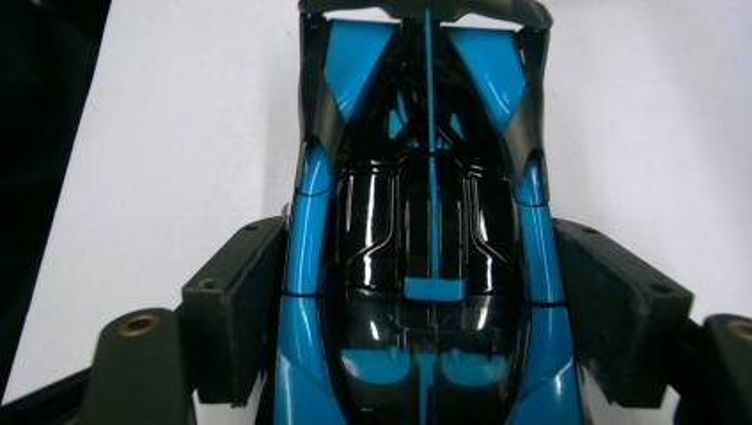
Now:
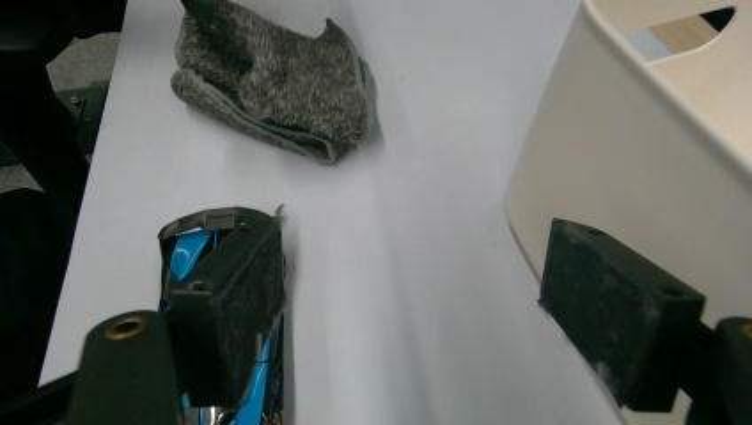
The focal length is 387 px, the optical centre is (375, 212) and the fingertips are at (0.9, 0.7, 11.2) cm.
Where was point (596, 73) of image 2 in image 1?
out of view
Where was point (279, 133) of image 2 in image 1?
out of view
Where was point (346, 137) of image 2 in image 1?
out of view
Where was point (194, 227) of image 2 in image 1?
[367, 6]
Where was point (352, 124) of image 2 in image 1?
out of view
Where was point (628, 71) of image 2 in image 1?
out of view
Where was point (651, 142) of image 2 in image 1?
out of view
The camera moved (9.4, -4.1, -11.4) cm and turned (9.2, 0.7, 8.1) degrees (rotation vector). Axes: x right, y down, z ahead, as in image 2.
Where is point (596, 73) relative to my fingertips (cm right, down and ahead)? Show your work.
In image 1: out of view, so can't triangulate
Depth ~ 14.8 cm
Right of the camera ~ 8.6 cm
Down from the camera ~ -5.4 cm
From the fingertips = (right, down, depth) - fingertips = (8.6, -5.4, 14.8) - (0.9, 0.7, 11.2) = (7.7, -6.1, 3.6) cm
Between the fingers? no
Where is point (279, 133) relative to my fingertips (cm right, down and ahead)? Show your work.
In image 1: out of view, so can't triangulate
Depth ~ 28.0 cm
Right of the camera = (x - centre x) * depth / focal length = (279 - 375) * 28.0 / 387 = -6.9 cm
Down from the camera = (y - centre y) * depth / focal length = (133 - 212) * 28.0 / 387 = -5.7 cm
From the fingertips = (right, down, depth) - fingertips = (-6.9, -5.7, 28.0) - (0.9, 0.7, 11.2) = (-7.8, -6.4, 16.8) cm
Between the fingers? no
